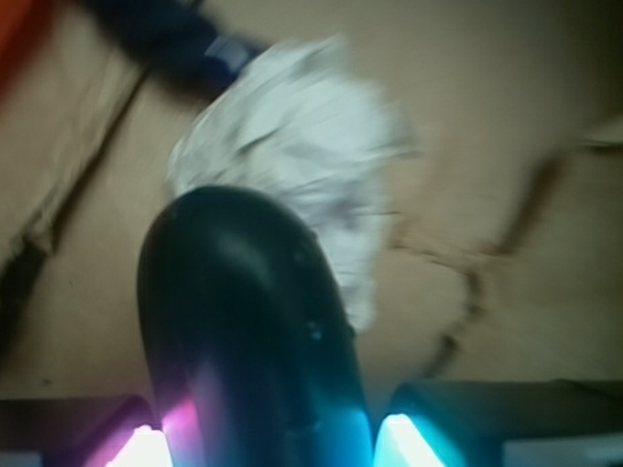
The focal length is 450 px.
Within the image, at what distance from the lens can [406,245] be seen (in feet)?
0.405

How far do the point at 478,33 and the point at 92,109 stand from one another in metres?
0.106

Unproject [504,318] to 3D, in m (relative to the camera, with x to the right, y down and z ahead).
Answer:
(0.053, 0.023, 0.126)

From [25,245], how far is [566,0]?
0.163m

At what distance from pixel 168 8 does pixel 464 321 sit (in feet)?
0.385

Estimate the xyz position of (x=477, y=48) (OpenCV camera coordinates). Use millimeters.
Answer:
(44, -49, 126)

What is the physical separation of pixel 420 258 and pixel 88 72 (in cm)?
10.3

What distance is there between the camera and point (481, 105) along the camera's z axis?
125mm

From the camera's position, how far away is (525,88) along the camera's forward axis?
0.125 m

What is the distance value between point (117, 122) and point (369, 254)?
0.077m

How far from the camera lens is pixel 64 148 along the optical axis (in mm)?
116

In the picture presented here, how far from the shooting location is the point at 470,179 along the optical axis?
0.125m

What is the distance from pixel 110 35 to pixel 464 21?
0.318 ft

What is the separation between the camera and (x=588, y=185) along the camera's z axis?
126 millimetres

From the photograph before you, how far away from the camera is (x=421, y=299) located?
124 mm

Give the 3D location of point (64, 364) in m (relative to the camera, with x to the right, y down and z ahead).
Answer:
(-0.068, 0.036, 0.115)

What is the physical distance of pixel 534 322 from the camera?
12.6 cm

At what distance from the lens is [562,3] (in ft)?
0.414
